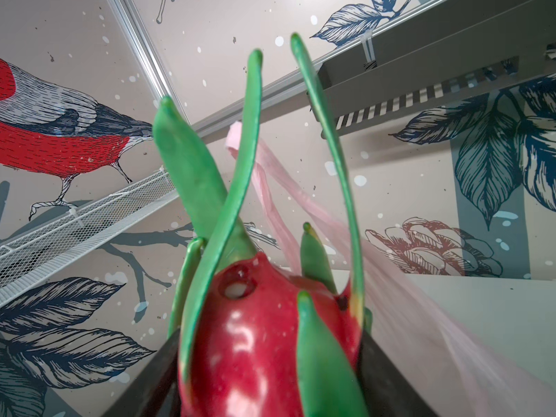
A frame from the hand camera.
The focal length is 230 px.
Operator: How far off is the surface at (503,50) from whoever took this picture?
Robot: Looks like 20.1 cm.
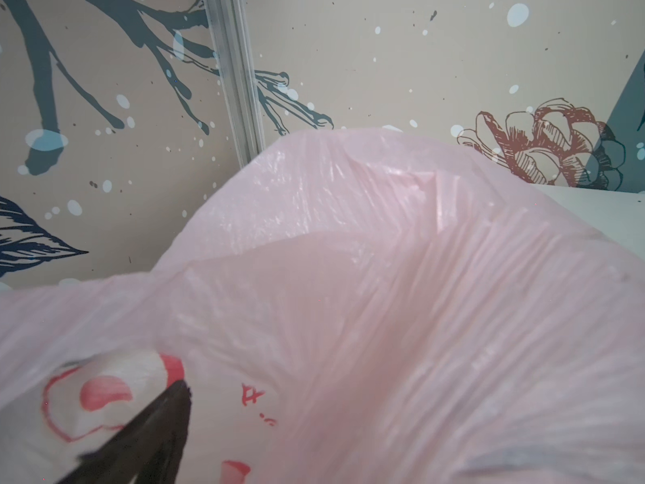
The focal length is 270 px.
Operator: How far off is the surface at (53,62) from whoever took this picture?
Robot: Looks like 23.6 cm.
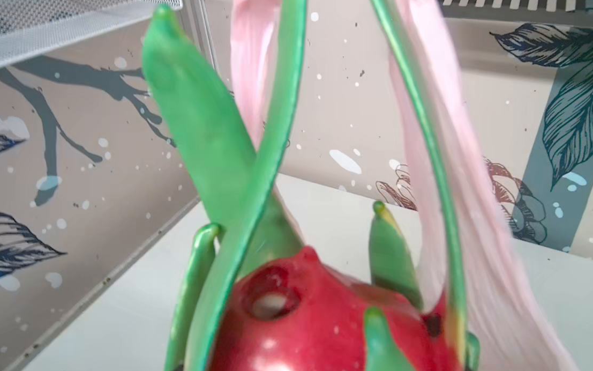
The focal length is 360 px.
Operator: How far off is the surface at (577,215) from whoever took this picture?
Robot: Looks like 49.1 cm.
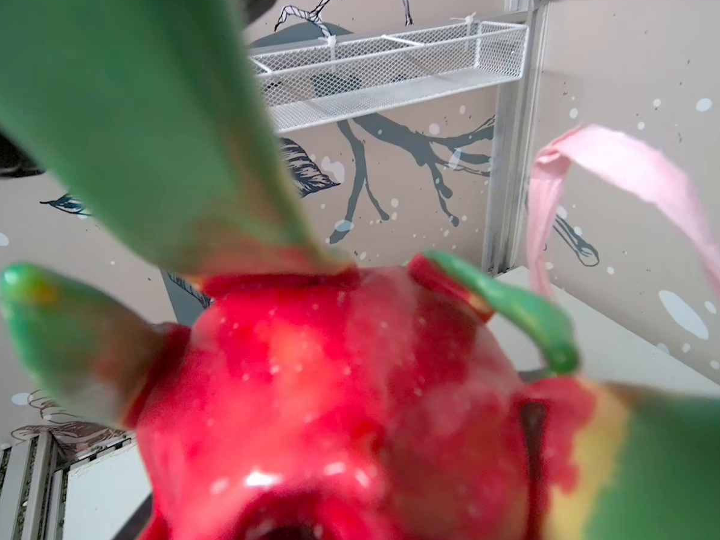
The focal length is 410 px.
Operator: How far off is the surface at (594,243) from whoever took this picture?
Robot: Looks like 61.0 cm.
